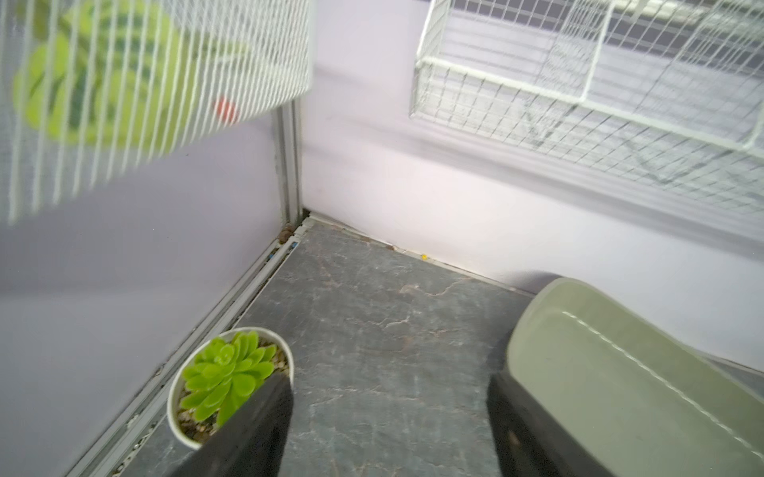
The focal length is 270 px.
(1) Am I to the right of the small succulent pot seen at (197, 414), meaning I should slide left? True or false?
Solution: True.
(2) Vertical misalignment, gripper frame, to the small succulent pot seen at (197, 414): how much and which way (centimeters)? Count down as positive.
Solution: +10.8
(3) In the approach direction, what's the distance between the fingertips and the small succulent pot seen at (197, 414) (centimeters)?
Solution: 5.5
